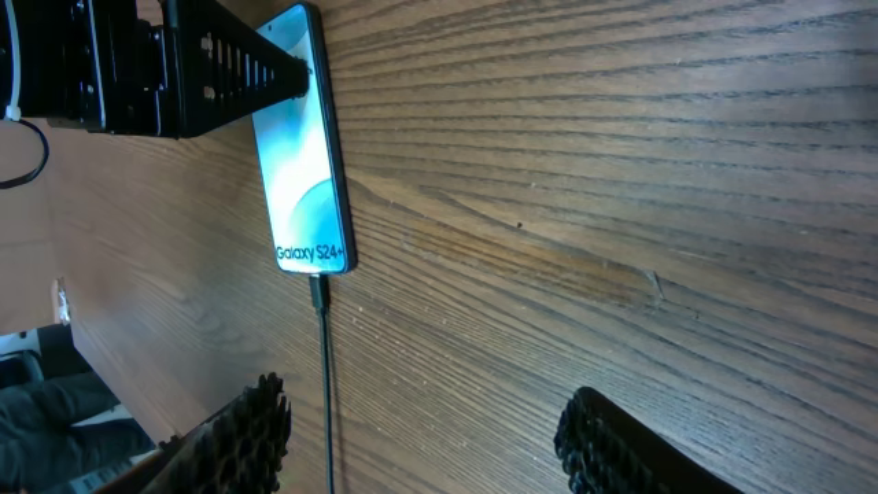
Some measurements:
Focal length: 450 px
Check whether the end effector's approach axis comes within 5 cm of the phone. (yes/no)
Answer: no
